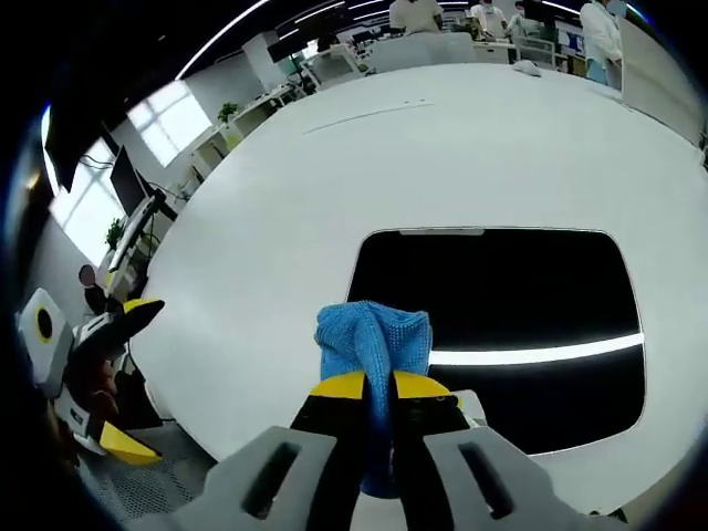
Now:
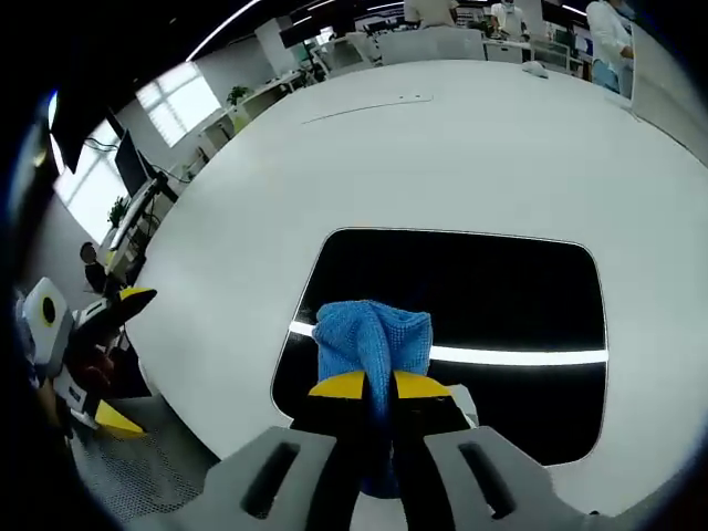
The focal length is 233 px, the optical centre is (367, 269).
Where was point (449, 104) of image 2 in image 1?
[447, 107]
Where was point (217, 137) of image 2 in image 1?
[210, 156]
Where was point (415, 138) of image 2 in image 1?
[420, 141]
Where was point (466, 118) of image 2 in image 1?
[466, 120]
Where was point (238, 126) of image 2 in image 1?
[231, 143]
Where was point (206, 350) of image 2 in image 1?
[220, 366]
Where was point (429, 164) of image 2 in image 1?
[438, 165]
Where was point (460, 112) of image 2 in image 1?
[459, 114]
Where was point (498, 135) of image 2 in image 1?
[499, 134]
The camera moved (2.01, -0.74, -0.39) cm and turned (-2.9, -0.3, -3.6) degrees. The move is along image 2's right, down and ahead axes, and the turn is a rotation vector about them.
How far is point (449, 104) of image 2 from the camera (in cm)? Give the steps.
In image 1: (447, 107)
Lens distortion: too large to triangulate
Depth by eye ~ 31.6 cm
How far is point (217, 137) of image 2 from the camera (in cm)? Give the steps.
In image 1: (210, 156)
Lens distortion: too large to triangulate
Depth by eye ~ 345.4 cm
